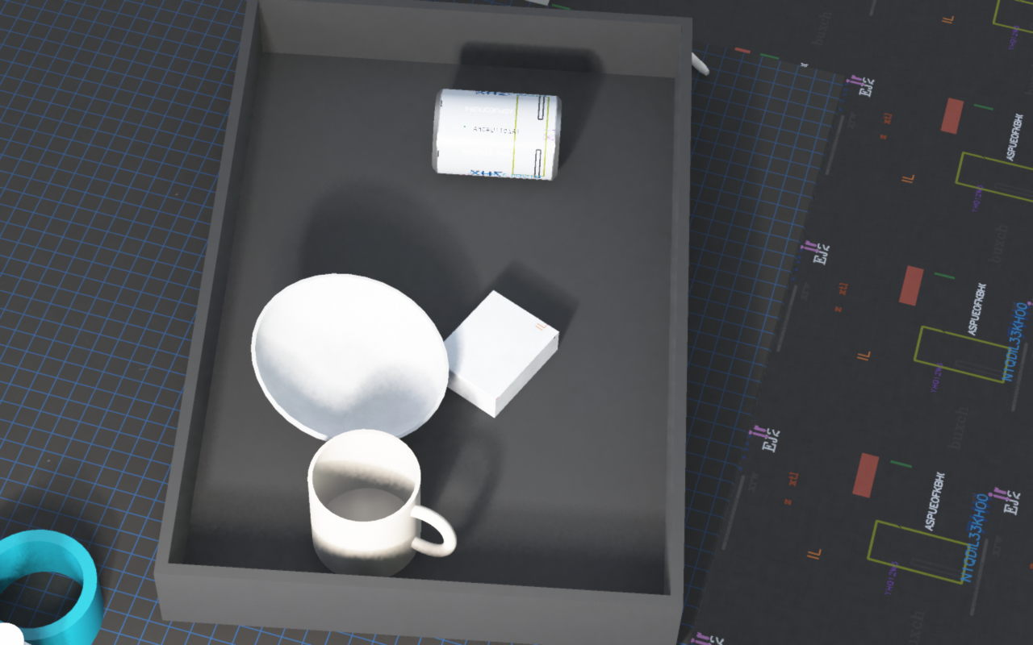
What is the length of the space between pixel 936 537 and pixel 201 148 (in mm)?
1257

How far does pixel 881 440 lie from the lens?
3060mm

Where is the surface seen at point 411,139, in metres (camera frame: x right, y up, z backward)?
(-0.095, 0.165, -2.130)

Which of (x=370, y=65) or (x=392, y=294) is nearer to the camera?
(x=392, y=294)

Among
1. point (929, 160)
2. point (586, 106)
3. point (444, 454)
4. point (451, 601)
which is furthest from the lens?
point (929, 160)

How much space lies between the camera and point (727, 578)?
2936 mm

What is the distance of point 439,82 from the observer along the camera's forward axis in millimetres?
2169

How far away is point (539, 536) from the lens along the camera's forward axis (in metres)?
1.897

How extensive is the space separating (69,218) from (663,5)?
1.589 meters

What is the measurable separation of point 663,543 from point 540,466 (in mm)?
121

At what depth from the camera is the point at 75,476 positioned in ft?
6.295

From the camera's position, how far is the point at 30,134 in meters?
2.122

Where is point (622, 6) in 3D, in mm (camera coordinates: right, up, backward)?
(156, 466, -3484)

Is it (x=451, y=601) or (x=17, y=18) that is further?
(x=17, y=18)

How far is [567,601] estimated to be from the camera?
1.785m

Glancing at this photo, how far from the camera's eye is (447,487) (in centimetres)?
192.0

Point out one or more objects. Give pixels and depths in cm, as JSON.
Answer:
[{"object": "bowl", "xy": [349, 357], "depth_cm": 194.8}, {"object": "box", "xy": [497, 352], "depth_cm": 196.5}]

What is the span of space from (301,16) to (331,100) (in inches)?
3.15
